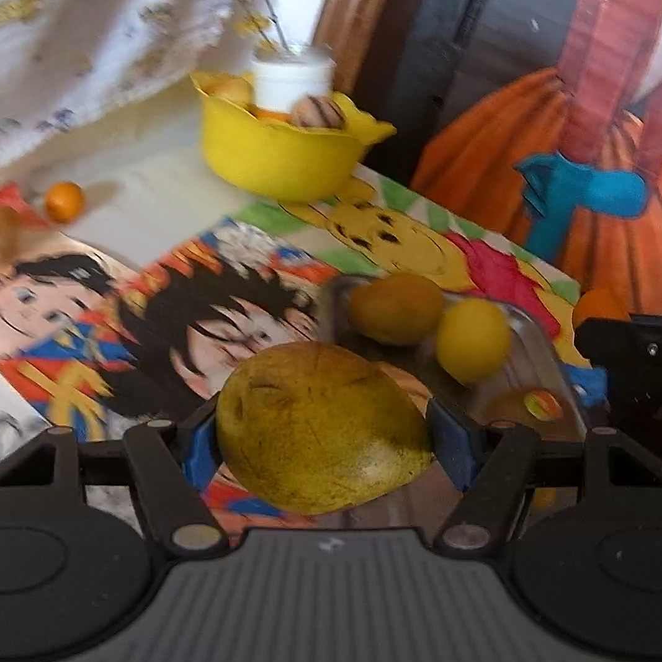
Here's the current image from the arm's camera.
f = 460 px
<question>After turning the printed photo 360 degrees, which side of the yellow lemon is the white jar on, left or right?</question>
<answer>Left.</answer>
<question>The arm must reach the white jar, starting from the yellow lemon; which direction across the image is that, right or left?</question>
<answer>Left.</answer>
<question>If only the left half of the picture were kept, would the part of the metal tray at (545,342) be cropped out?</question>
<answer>Yes.</answer>
